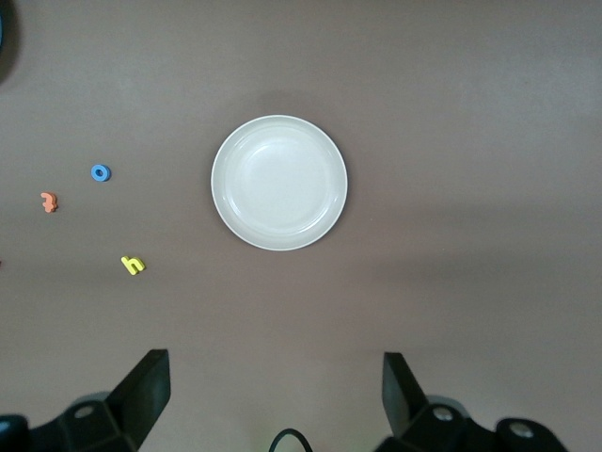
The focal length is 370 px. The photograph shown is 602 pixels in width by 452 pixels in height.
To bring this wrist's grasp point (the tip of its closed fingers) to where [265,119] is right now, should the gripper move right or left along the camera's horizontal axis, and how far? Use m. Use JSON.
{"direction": "left", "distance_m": 0.042}

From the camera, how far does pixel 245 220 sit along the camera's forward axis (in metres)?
0.56

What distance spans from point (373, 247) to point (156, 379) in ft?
1.55

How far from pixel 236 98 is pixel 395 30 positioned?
0.794ft

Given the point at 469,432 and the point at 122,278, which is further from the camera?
the point at 122,278

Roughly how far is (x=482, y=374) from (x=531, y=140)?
1.293 ft

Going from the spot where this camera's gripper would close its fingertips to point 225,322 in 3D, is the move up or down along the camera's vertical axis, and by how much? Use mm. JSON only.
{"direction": "down", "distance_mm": 101}

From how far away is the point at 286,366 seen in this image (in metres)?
0.63

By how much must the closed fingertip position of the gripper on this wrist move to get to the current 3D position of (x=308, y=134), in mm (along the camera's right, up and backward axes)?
(19, 193, -358)

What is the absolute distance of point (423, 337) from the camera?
2.007ft

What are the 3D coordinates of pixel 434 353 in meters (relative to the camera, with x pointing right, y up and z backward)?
(0.223, -0.215, -0.618)

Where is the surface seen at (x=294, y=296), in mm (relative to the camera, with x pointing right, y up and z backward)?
(-14, -113, -600)

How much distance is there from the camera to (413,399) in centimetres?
11.4

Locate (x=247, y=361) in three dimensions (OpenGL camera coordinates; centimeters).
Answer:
(-9.6, -23.2, -63.1)

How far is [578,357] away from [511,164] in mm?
359

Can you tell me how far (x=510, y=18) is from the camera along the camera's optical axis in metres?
0.49

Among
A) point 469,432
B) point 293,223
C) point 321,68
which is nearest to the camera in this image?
point 469,432

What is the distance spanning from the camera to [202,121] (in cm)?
53.7

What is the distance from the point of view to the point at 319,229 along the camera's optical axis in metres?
0.56

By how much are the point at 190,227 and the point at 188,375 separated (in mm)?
271

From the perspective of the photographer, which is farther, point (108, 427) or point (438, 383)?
point (438, 383)

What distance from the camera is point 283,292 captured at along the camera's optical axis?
599mm

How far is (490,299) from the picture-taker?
1.945 ft

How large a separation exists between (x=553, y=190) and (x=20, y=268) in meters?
0.86

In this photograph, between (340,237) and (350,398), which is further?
(350,398)

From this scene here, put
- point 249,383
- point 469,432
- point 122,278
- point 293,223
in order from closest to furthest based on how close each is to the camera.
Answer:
1. point 469,432
2. point 293,223
3. point 122,278
4. point 249,383

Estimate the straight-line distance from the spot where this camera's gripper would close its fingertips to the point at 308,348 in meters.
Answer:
0.48
